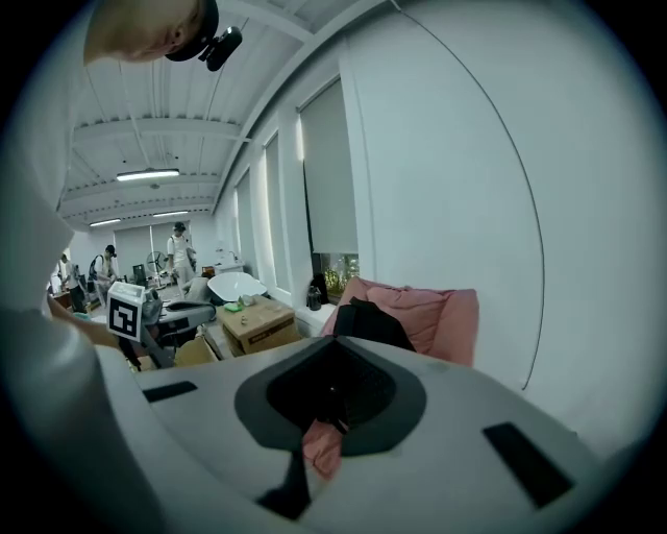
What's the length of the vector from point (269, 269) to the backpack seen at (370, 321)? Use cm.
205.2 centimetres.
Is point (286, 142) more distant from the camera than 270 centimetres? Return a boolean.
False
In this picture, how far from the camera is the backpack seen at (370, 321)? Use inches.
18.3 inches.
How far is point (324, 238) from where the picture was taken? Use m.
1.433 metres.
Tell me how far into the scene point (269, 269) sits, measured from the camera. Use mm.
2200 millimetres.
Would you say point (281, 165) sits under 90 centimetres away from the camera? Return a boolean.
False
